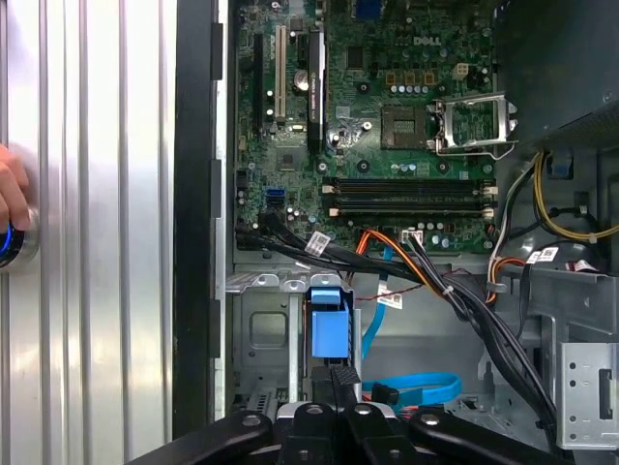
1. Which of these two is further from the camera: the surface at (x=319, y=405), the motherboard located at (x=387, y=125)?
The motherboard located at (x=387, y=125), it's more distant.
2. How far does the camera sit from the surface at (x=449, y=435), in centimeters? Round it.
10 cm.
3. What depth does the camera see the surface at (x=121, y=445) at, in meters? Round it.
About 0.38 m from the camera.
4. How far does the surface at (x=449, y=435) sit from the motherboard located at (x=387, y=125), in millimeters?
Approximately 305 mm.
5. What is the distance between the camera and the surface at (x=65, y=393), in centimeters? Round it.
I'd say 38 cm.
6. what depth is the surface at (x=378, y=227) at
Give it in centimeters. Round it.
Maybe 35 cm.
